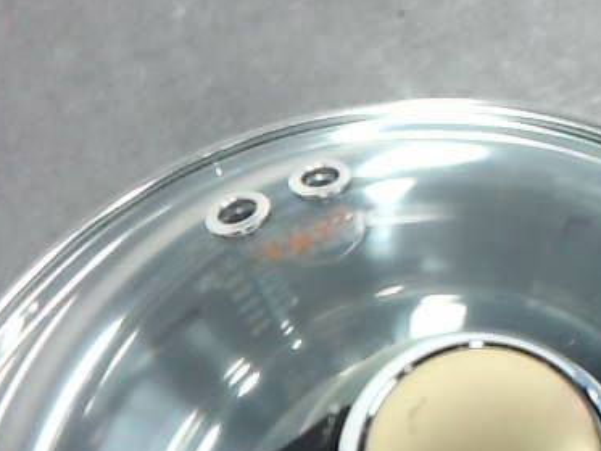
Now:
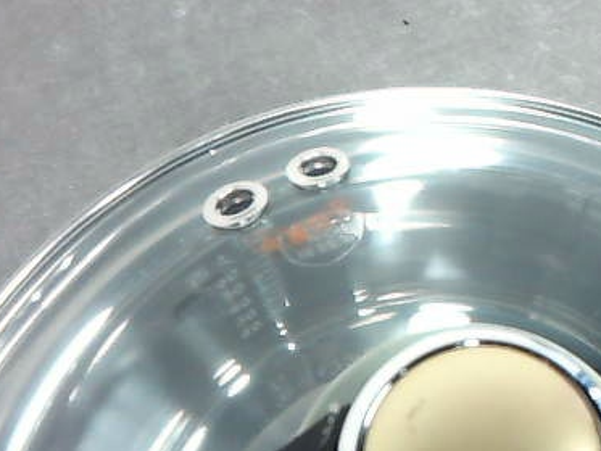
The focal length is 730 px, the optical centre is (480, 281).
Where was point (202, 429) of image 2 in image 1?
[215, 427]
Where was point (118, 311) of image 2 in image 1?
[131, 319]
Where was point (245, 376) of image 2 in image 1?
[255, 374]
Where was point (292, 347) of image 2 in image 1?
[299, 344]
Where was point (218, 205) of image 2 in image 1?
[220, 214]
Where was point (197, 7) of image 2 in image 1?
[195, 6]
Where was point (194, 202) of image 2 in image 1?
[197, 211]
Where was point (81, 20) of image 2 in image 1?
[82, 24]
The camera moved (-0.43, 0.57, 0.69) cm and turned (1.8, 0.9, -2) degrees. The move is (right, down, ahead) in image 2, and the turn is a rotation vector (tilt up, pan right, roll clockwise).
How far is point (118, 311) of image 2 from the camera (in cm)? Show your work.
Same point in image 1: (131, 319)
Lens distortion: small
With the camera's turn undone = (131, 319) rotated by (-1.8, -0.9, 2) degrees = (115, 330)
Shift in y = 330 - 311 = 19 px
Pixels from centre = 330 - 281 = 49 px
Depth = (focal length * move down - pixels from centre * move ahead) / shift = (730 * 0.57 - 49 * 0.69) / 19 = (416.1 - 33.81) / 19 = 382.29 / 19 = 20.1 cm
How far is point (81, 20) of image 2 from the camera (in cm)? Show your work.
Same point in image 1: (82, 24)
Lens distortion: small
With the camera's turn undone = (82, 24) rotated by (-1.8, -0.9, 2) degrees = (80, 34)
Shift in y = 34 - 20 = 14 px
Pixels from centre = 34 - 281 = -247 px
Depth = (focal length * move down - pixels from centre * move ahead) / shift = (730 * 0.57 - (-247) * 0.69) / 14 = (416.1 - (-170.43)) / 14 = 586.53 / 14 = 41.9 cm
